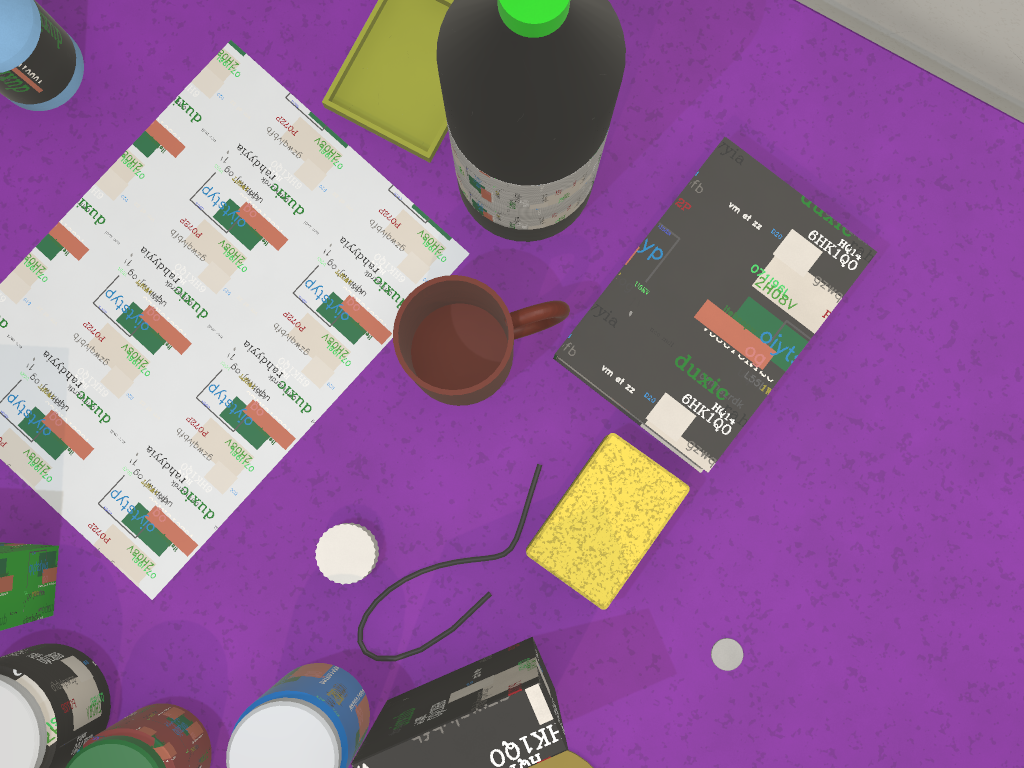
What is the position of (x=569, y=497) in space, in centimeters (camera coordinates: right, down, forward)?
(3.5, 6.9, 76.9)

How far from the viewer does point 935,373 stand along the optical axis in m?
0.812

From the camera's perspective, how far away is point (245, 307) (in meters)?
0.815

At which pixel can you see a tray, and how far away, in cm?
[395, 76], 82.4 cm

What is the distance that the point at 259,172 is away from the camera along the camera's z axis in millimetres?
821

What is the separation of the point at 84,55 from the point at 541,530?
0.427 m

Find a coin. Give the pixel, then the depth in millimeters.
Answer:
(727,654), 796 millimeters

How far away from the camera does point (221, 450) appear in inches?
31.79

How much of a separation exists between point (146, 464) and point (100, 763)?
195 millimetres

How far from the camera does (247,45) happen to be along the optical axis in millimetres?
828

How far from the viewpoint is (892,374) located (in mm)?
812

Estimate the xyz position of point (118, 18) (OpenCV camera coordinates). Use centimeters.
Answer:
(-25.7, -23.8, 82.9)

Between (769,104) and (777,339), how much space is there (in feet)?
0.525

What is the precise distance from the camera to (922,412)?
2.658 feet

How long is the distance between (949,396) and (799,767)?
0.828 ft

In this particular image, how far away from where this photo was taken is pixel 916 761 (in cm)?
79.3
